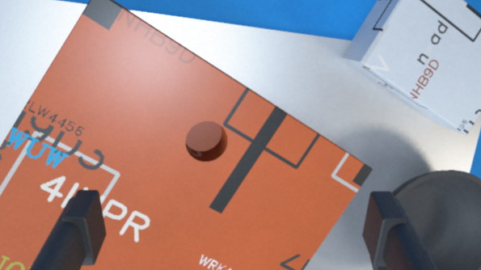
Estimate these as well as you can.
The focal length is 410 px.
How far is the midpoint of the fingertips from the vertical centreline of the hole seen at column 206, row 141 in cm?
1.5
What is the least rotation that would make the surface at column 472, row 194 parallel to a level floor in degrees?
57
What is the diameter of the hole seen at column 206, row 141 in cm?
2.0
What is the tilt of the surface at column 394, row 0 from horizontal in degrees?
89
